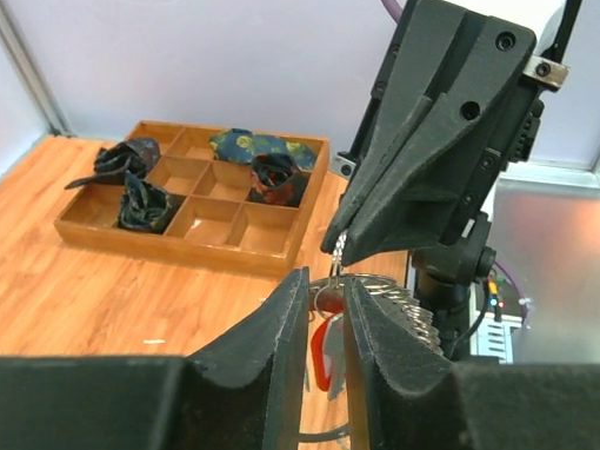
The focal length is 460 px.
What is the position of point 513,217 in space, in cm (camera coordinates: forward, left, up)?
(68.0, -32.5, 1.2)

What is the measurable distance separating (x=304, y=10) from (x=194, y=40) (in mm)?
195

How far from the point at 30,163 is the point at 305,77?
0.53 metres

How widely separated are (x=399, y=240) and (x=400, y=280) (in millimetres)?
435

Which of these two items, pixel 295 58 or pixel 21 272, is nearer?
pixel 21 272

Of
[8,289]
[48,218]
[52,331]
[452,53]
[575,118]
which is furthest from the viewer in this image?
[48,218]

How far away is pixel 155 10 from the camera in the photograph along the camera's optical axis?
739 millimetres

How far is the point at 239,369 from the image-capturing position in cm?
7.3

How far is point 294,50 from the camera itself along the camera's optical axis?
72.9cm

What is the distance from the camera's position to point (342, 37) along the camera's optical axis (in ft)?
2.28

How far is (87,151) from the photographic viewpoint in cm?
87.1

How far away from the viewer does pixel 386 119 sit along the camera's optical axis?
0.18 metres

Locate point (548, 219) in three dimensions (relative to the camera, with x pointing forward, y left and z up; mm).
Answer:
(673, -377, 8)

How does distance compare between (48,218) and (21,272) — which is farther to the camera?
(48,218)

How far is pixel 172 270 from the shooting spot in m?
0.65

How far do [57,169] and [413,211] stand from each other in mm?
803

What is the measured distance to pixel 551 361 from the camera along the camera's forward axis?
0.52m
